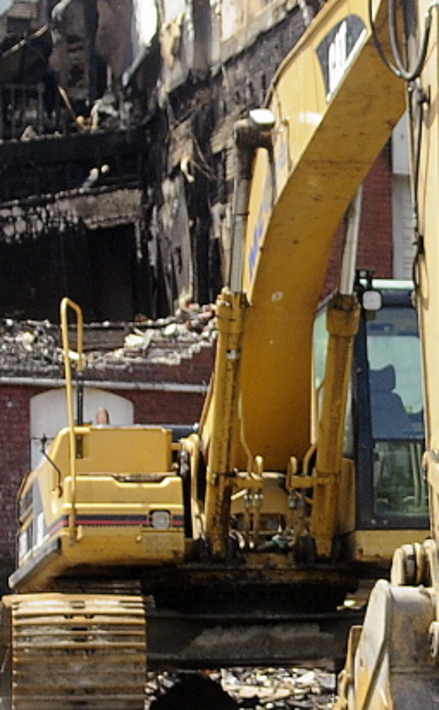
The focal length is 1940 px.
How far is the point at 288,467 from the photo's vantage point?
1317 cm

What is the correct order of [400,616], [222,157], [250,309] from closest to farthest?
[400,616] → [250,309] → [222,157]

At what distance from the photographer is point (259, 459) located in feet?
42.7

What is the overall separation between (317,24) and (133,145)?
60.3 ft

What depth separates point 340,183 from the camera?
11471mm

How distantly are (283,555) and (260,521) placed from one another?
316mm

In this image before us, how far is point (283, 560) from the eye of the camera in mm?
13323

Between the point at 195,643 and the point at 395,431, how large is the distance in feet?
7.53

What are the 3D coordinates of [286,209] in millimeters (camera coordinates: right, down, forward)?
(399, -862, 11694)

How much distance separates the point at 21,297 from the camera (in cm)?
2957

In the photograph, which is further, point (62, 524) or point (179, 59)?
point (179, 59)

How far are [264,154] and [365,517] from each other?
2.63 metres

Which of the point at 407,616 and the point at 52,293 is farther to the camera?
the point at 52,293

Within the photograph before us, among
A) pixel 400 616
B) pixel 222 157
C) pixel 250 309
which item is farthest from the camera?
pixel 222 157

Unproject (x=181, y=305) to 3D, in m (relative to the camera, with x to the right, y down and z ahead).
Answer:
(-0.52, -0.66, 26.63)

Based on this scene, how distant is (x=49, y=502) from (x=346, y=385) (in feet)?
9.40

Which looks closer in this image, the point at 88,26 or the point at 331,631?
the point at 331,631

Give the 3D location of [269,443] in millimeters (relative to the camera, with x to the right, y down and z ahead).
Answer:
(338, 598, 13093)

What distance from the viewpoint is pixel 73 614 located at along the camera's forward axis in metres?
12.7

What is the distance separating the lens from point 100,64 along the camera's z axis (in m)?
31.2

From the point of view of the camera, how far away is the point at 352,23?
10.6m

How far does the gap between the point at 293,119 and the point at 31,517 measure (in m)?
5.20

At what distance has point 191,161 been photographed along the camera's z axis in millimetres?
27581
